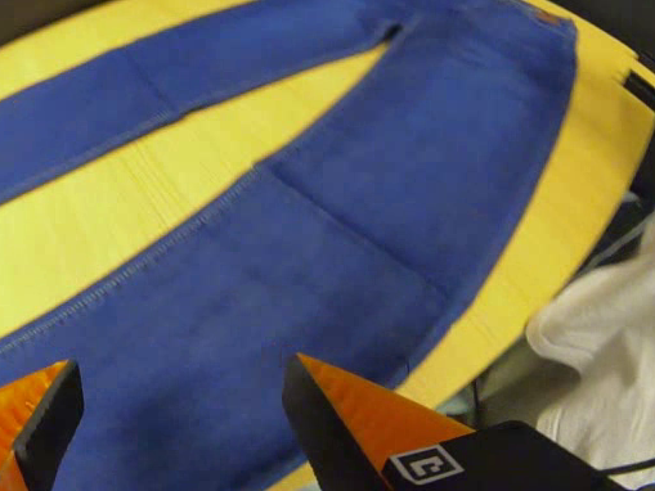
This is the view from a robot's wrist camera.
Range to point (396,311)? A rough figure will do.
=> That's 259 mm.
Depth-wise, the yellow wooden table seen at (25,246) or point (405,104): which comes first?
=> Going with the yellow wooden table seen at (25,246).
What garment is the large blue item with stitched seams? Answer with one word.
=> Trousers
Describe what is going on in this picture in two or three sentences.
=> A pair of blue trousers is laid out on a yellow wooden surface, with its legs spread apart and creases across them. Black and orange gripper fingers show at the bottom of the view. Some white fabric and dark items are off to the right, beyond the edge of the surface.
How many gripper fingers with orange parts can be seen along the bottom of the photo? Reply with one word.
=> Two
